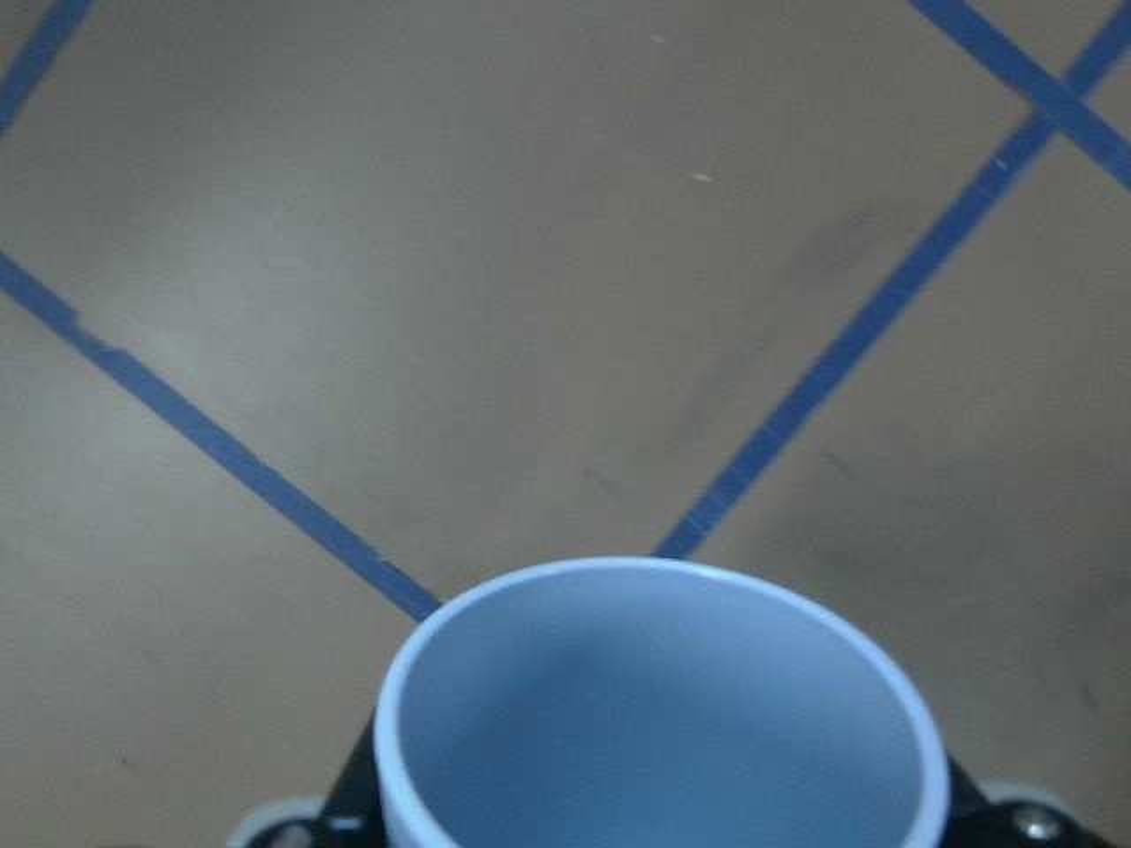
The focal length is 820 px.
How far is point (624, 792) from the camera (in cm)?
14.8
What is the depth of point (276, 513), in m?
0.262
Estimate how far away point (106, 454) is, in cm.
26.2
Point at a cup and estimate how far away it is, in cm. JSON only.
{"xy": [626, 702], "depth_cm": 14.3}
